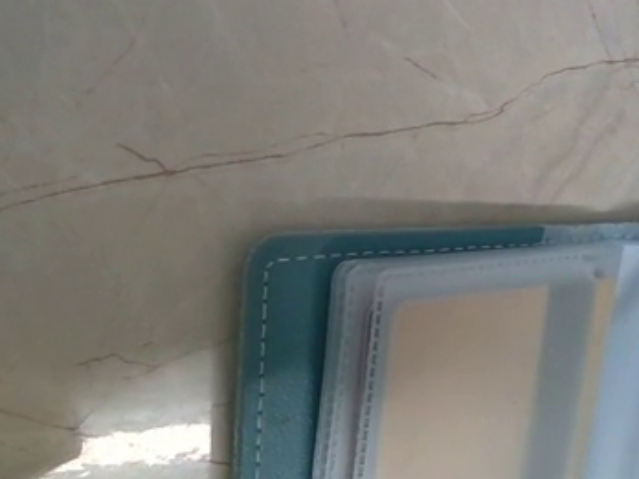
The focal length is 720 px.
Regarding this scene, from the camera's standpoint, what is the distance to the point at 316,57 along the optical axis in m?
0.11

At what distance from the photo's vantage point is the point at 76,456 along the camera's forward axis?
10.3 cm

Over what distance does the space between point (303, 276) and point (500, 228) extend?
1.62 inches

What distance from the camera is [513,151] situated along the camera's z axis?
13.0 centimetres

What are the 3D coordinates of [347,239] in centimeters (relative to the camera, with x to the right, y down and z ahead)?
(0.4, 0.0, 11.5)

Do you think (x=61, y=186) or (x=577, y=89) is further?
(x=577, y=89)

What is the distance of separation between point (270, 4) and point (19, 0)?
0.03 meters

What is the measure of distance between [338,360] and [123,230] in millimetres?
39

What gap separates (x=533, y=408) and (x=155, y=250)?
80mm

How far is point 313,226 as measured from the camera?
0.11 m

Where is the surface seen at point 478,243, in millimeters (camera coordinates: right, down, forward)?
(28, 1, 129)

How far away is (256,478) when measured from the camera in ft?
0.37

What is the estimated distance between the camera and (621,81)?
139 mm

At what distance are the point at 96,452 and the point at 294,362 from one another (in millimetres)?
33

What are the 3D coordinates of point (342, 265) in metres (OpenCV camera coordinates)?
(0.004, 0.004, 0.113)

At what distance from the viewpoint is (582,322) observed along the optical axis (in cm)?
13.9

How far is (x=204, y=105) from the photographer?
0.10 meters

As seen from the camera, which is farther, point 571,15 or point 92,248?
point 571,15

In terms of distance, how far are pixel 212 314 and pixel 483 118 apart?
57 millimetres

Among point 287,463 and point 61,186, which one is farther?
point 287,463

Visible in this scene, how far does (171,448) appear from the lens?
0.363 feet
